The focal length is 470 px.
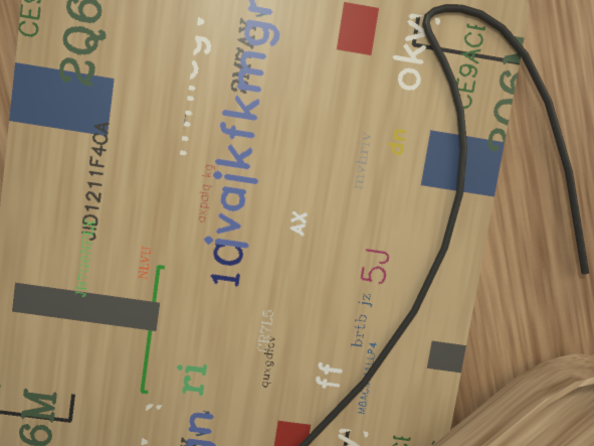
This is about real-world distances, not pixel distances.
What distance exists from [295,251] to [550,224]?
0.117 m

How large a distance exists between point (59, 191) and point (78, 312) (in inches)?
2.10

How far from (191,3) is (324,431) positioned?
0.197 metres

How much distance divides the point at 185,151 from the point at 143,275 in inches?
2.25

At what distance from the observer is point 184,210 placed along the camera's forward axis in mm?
203

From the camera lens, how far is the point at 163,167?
201mm

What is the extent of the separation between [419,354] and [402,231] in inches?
2.26

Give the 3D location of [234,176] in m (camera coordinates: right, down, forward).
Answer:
(-0.027, -0.020, 0.203)

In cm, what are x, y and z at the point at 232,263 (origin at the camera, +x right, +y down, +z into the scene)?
(-2.8, 1.8, 20.7)

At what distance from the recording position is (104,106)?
7.78 inches

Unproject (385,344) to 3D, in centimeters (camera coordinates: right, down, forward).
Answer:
(4.0, 5.5, 21.3)

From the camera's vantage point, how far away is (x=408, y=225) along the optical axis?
0.209m

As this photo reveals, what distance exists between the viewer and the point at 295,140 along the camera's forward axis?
20.3cm

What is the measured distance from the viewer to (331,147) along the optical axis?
20.4cm

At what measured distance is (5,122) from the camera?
0.199 metres

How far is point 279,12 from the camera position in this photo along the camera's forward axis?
198 mm

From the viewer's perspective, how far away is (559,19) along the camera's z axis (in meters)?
0.207

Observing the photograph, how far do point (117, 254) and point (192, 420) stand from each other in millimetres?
82
